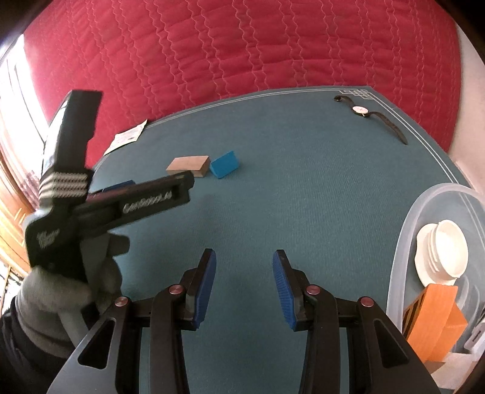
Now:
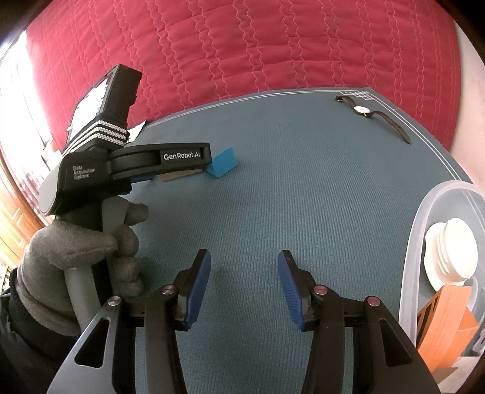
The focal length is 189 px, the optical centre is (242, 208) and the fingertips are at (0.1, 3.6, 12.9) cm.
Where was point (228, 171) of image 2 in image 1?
[230, 172]
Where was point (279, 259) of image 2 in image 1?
[274, 259]
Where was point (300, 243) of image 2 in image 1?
[298, 241]
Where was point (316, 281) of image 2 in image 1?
[310, 279]
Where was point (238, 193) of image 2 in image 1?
[240, 193]
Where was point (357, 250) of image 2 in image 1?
[352, 248]
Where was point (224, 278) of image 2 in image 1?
[227, 276]
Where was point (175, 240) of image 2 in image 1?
[181, 240]
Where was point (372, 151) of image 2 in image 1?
[369, 152]
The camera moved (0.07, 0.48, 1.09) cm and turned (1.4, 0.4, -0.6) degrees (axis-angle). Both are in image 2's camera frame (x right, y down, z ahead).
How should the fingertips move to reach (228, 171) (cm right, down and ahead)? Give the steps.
In image 1: (230, 172)
Lens distortion: small
With the camera's turn undone = (230, 172) rotated by (-1.4, -0.4, 0.6) degrees = (229, 177)
Disparity in y = 177 − 171 = 6 px, too small to triangulate
Depth by eye ≈ 21.3 cm
Right of the camera = (x − centre x) × depth ÷ focal length = (228 − 242) × 21.3 ÷ 189 = -1.6 cm
Down from the camera = (y − centre y) × depth ÷ focal length = (171 − 208) × 21.3 ÷ 189 = -4.2 cm
From the fingertips = (right, down, depth) − fingertips = (-1.6, -4.2, 21.3) − (0.1, 3.6, 12.9) = (-1.7, -7.8, 8.4) cm
Between the fingers? no
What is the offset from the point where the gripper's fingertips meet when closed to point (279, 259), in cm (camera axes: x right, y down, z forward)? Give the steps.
In image 1: (274, 259)
Lens distortion: small
With the camera's turn undone = (274, 259) rotated by (-1.4, -0.4, 0.6) degrees = (272, 264)
Disparity in x = 272 − 279 = -7 px, too small to triangulate
Depth by eye ≈ 11.8 cm
Right of the camera = (x − centre x) × depth ÷ focal length = (279 − 242) × 11.8 ÷ 189 = 2.3 cm
Down from the camera = (y − centre y) × depth ÷ focal length = (259 − 208) × 11.8 ÷ 189 = 3.2 cm
From the fingertips = (right, down, depth) − fingertips = (2.3, 3.2, 11.8) − (0.1, 3.6, 12.9) = (2.2, -0.4, -1.1) cm
Between the fingers? maybe
